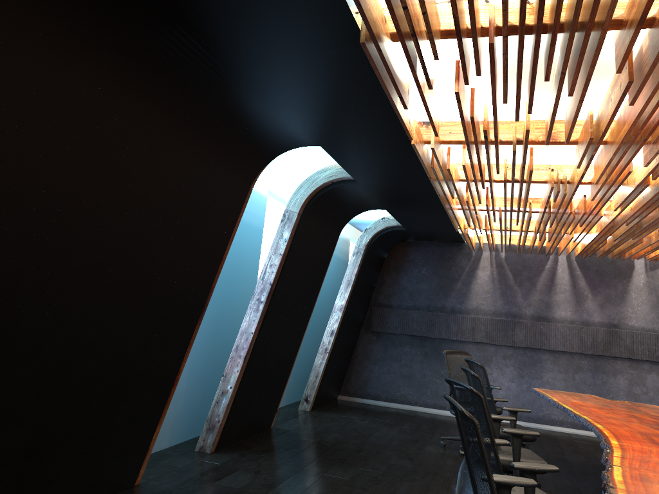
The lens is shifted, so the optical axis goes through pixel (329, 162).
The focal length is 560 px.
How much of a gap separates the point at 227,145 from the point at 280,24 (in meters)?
1.78

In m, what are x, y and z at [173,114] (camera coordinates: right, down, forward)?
(-1.07, -0.33, 3.86)

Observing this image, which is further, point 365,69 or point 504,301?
point 504,301

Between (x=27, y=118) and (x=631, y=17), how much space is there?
2.96 metres

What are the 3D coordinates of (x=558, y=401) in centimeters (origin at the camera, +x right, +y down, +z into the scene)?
(271, 283, 669)

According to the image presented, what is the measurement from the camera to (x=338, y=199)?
7.03 metres

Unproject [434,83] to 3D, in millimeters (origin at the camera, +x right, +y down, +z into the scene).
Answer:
(901, -677, 4831)

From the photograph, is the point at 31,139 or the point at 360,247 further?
the point at 360,247

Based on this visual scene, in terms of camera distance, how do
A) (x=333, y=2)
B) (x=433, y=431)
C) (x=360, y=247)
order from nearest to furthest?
1. (x=333, y=2)
2. (x=433, y=431)
3. (x=360, y=247)

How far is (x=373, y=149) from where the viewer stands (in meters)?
5.07

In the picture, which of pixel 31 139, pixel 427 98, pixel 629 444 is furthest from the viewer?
pixel 629 444

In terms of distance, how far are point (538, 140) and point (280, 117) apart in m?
2.10

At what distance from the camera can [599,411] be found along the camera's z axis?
6.08 meters

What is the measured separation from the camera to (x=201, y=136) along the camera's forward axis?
4.24m

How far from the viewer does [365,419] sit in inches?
349

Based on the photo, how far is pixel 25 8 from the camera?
2641 millimetres

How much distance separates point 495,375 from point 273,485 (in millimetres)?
5922

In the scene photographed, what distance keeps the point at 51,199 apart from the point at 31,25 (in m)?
0.98

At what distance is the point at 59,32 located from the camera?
2.85 meters

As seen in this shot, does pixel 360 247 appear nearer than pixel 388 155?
No

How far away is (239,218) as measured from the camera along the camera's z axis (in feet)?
17.2

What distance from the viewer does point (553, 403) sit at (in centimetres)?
654

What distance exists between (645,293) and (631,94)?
782cm
